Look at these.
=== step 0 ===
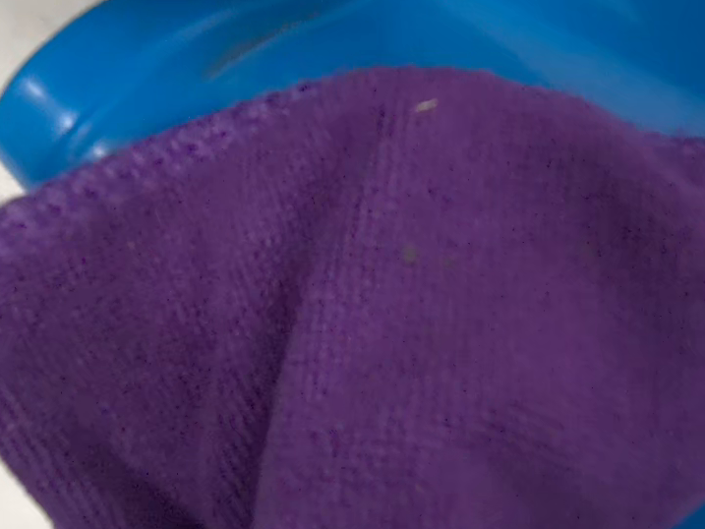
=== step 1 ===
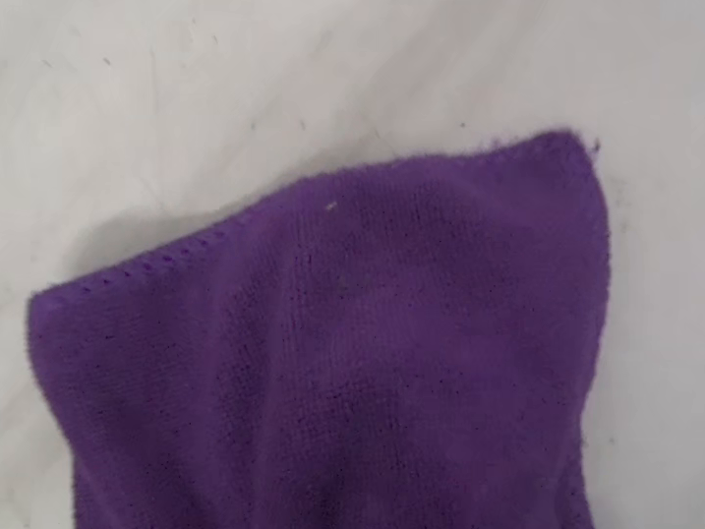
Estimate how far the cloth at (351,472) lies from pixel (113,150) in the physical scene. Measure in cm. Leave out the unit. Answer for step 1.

9.2

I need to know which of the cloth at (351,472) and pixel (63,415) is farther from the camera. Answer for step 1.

pixel (63,415)

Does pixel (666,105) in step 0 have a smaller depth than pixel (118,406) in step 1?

yes

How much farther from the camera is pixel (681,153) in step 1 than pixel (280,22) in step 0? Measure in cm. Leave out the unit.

3.7

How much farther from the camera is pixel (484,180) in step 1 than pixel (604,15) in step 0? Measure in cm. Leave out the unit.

2.1

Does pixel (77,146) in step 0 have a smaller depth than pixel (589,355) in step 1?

yes

